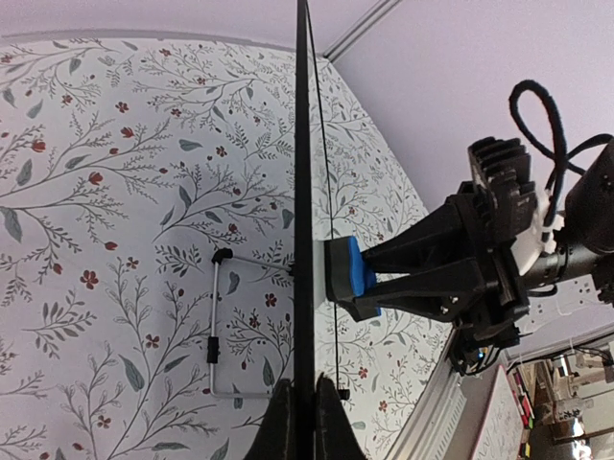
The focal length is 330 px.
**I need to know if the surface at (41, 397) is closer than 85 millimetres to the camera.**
No.

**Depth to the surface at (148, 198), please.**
315 millimetres.

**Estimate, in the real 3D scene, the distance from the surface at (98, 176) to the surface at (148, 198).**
59 millimetres.

